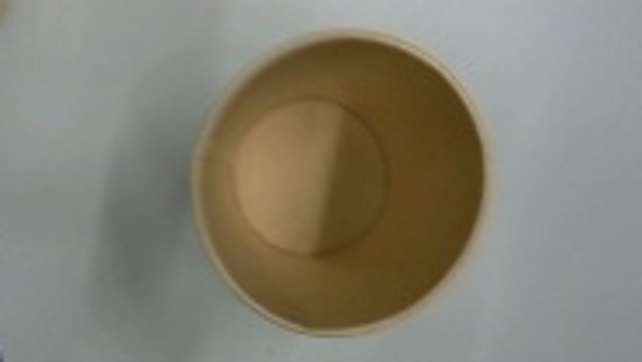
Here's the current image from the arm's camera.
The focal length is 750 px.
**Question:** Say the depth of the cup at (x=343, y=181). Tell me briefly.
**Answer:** Close to 261 millimeters.

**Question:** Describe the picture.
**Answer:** A blurry view from above looks down into an empty brown paper-like cup on a plain pale grey surface.

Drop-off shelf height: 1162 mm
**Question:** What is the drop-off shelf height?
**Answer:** 1162 mm

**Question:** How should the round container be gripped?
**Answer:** Gently, by its rim or sides

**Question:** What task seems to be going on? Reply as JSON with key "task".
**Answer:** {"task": "unclear, possibly approaching or inspecting an empty cup"}

